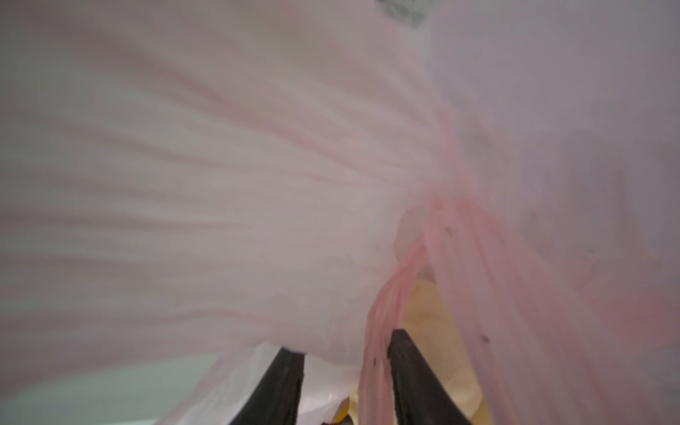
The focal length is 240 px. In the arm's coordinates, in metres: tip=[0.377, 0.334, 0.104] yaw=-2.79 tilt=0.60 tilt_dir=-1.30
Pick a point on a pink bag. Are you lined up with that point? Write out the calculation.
Pink bag: pixel (227, 142)
Going straight down, the gripper lands at: (336, 297)
Gap right in the image ≈ -0.086 m
Gap up in the image ≈ 0.109 m
Image right, in the arm's axes = (cos(yaw), sin(yaw)) = (cos(-2.79), sin(-2.79)) = (-0.939, -0.344)
Image up, in the arm's axes = (-sin(yaw), cos(yaw)) = (0.344, -0.939)
Move = gap right × image right + gap up × image up = -0.086 × (-0.939, -0.344) + 0.109 × (0.344, -0.939) = (0.118, -0.073) m
Goal = tip + move = (0.377, 0.334) + (0.118, -0.073) = (0.495, 0.261) m
Distance to move = √(0.118² + (-0.073)²) = 0.139 m
Lined up (within 0.02 m)? 0.139 ≥ 0.02, so no
